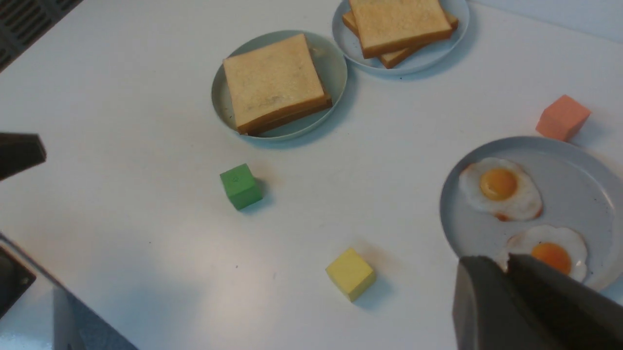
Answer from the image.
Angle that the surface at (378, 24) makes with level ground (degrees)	1
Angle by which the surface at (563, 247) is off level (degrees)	9
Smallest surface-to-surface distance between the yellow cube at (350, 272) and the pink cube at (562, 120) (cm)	25
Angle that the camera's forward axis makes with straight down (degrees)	32
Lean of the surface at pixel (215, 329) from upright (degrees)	90
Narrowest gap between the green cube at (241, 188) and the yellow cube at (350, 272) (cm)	13
